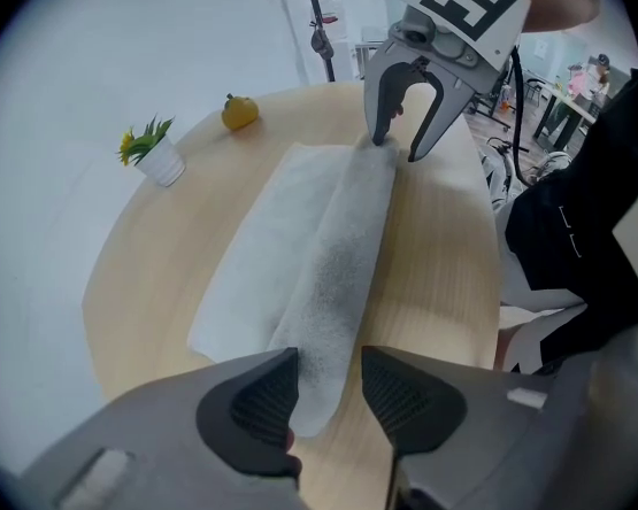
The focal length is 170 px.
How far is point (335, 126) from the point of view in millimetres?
264

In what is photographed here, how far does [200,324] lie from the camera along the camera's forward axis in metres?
0.156

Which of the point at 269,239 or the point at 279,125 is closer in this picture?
the point at 269,239

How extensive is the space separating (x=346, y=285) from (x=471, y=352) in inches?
4.39

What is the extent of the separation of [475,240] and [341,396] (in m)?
0.177

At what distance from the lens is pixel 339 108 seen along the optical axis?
304 millimetres

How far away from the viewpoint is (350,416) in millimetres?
95

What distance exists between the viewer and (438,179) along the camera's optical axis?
166 millimetres

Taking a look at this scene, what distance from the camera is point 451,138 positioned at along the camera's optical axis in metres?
0.196

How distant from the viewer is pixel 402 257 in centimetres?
13.9

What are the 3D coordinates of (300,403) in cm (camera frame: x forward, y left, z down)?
(9.3, 1.3, 9.9)

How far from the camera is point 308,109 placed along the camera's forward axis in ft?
1.095

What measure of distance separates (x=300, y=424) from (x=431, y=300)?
134 mm

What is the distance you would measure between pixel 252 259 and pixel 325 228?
0.271ft

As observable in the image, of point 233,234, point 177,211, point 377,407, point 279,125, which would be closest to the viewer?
point 377,407

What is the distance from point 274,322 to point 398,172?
207 millimetres

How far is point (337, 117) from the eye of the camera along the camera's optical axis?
0.923ft

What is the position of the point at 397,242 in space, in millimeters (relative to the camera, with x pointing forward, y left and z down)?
(146, -69, -11)

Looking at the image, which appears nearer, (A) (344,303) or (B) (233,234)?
(A) (344,303)

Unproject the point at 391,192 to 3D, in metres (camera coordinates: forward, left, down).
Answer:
(0.167, -0.074, -0.066)

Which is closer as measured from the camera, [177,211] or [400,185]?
[400,185]

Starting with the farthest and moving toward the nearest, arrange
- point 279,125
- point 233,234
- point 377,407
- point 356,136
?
point 279,125, point 356,136, point 233,234, point 377,407

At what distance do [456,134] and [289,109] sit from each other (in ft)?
1.231
